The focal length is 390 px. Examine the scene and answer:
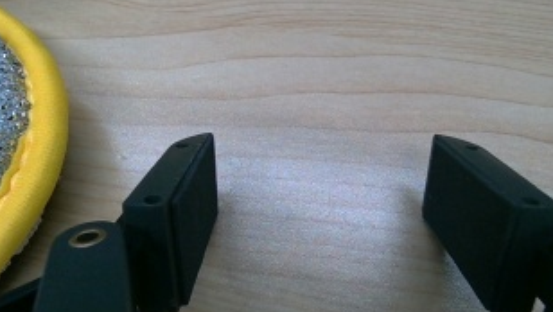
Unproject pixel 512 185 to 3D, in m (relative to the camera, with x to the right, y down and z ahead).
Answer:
(0.042, 0.005, 0.068)

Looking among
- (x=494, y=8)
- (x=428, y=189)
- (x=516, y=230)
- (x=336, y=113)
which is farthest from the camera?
(x=494, y=8)

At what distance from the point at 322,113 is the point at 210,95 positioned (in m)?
0.04

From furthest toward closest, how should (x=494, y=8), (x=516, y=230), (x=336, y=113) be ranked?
(x=494, y=8), (x=336, y=113), (x=516, y=230)

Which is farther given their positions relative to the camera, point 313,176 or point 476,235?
point 313,176

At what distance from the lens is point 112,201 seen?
11.1 cm

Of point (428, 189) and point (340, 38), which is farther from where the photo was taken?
point (340, 38)

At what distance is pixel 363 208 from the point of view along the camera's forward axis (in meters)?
0.11

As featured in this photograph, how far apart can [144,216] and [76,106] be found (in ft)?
0.26

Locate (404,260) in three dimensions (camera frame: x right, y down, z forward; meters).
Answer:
(0.033, 0.027, 0.100)

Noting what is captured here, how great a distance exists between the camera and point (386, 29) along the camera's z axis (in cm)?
14.0

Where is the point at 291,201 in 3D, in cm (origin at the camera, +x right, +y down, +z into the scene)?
(0.4, 1.3, 10.9)

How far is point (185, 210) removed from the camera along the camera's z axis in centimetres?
7.1

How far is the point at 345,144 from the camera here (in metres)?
0.12

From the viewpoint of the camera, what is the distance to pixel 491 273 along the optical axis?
0.07m

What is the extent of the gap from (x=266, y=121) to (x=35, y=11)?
0.10m

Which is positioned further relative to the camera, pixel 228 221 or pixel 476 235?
pixel 228 221

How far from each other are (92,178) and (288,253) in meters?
0.06

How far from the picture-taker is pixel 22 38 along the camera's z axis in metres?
0.11

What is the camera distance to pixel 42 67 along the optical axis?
0.346 ft

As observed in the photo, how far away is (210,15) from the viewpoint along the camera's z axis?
14.5cm

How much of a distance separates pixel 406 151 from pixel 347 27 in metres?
0.05

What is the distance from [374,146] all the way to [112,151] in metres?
0.08
